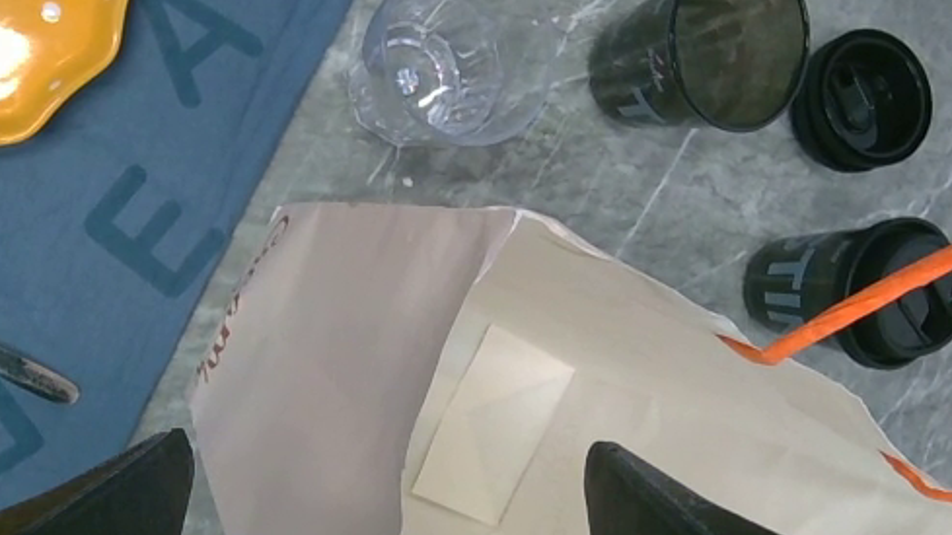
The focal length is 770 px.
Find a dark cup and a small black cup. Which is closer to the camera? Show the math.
Dark cup: at (711, 51), depth ≈ 43.7 cm
Small black cup: at (861, 113), depth ≈ 50.7 cm
Compare the depths: 43.7 < 50.7
Closer to the camera: dark cup
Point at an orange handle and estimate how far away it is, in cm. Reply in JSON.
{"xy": [832, 318], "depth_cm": 16.3}
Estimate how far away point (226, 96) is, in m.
0.377
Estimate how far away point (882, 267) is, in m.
0.417
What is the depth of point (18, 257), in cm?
35.5
